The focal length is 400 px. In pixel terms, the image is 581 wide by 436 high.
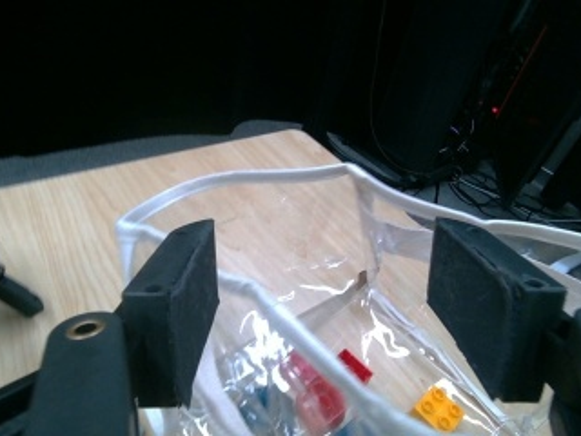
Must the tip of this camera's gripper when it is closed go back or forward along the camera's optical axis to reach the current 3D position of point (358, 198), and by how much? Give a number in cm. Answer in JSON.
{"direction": "forward", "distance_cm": 16.2}

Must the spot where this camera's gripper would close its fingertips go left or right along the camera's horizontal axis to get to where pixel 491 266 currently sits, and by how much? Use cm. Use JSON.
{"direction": "right", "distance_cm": 3.0}

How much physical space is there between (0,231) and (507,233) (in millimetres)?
460

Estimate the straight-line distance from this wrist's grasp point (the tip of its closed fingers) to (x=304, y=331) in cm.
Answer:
5.2

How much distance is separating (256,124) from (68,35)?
2.483ft

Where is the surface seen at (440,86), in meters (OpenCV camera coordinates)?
(0.562, -0.494, 1.477)

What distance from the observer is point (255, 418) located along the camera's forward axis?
28.9 cm

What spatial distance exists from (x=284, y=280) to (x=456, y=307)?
337mm

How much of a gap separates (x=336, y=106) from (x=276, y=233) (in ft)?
4.263

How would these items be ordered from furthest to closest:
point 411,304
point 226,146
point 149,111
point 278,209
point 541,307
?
point 149,111 > point 226,146 > point 278,209 > point 411,304 > point 541,307

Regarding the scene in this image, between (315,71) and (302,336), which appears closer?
(302,336)

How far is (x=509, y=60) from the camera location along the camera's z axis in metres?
1.774

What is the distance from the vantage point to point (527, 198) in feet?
6.212

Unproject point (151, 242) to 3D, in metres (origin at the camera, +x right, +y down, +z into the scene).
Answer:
(-0.075, 0.013, 0.212)

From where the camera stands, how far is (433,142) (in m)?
1.593

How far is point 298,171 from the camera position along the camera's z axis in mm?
266

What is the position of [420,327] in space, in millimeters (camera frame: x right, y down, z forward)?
(132, 112, 402)

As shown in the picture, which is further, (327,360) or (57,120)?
(57,120)

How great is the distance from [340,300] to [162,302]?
1.169 feet

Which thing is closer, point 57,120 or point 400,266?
point 400,266

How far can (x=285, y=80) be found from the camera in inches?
63.30

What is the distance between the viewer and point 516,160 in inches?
64.64

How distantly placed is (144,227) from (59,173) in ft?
4.568

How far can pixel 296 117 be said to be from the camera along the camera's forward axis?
1757 mm

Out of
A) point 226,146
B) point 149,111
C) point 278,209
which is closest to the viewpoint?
point 278,209

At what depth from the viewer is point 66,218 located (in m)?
0.432

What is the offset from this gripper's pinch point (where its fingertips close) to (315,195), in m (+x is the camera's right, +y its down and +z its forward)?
(0.025, -0.038, 0.431)
